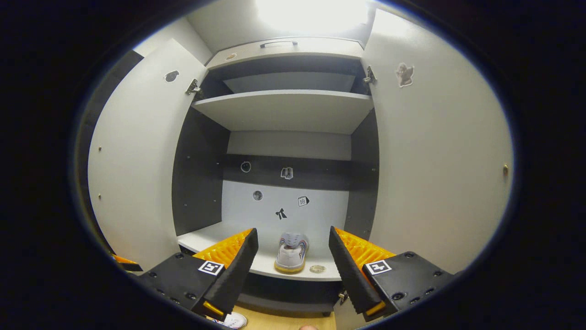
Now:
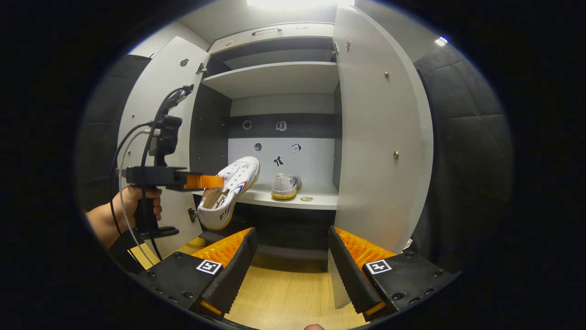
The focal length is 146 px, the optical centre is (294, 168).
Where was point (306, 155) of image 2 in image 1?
[315, 211]
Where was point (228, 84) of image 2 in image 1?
[226, 111]
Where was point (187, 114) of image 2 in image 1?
[170, 149]
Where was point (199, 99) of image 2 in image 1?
[187, 129]
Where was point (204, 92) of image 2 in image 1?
[194, 120]
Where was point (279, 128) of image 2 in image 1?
[285, 176]
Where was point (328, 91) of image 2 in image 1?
[346, 131]
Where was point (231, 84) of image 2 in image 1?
[230, 112]
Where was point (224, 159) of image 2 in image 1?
[217, 205]
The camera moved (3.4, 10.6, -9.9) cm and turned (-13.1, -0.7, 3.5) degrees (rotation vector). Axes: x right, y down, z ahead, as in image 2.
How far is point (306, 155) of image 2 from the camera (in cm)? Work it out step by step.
Match in image 1: (315, 211)
Lens distortion: too large to triangulate
Depth by eye ≈ 61.2 cm
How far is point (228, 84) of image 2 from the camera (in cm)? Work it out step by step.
Match in image 1: (226, 111)
Lens distortion: too large to triangulate
Depth by eye ≈ 43.1 cm
